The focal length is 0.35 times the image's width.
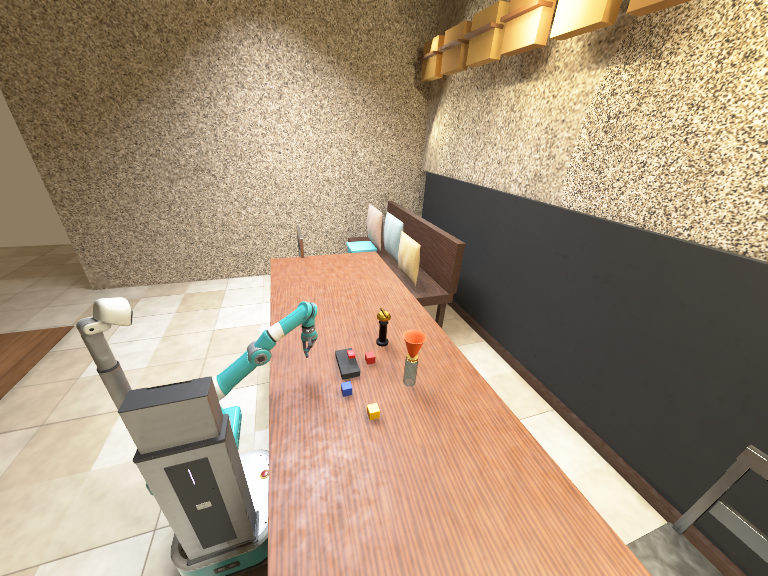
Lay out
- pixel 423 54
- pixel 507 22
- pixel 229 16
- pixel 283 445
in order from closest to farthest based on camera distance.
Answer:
pixel 283 445 → pixel 507 22 → pixel 229 16 → pixel 423 54

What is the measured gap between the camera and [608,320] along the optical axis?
6.161 feet

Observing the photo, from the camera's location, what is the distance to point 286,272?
7.943 feet

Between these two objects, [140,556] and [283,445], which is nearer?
[283,445]

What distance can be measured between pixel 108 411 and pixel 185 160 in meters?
2.632

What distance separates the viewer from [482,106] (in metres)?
2.850

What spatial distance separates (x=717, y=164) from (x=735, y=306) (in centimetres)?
66.7

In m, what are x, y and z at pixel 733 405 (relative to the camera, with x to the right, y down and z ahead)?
(1.642, 0.552, 1.374)

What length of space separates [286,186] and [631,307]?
3.673m

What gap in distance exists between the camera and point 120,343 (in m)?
2.751

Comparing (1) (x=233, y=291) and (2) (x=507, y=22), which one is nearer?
(2) (x=507, y=22)

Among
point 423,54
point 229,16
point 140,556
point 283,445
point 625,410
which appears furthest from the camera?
point 423,54

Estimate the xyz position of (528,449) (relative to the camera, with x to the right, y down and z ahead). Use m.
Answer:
(0.555, 0.620, 1.124)

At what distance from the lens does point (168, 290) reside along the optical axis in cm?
367.2

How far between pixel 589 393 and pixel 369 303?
5.477 ft

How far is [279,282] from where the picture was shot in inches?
88.80

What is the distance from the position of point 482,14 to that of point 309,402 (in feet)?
10.355

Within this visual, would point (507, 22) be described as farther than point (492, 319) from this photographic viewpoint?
No

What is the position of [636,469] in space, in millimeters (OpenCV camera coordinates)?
(1564, 1124, 1813)

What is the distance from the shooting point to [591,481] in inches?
71.99

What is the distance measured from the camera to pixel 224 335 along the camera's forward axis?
293.2 cm

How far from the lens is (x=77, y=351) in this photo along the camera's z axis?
2.628m

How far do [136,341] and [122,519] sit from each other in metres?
1.743
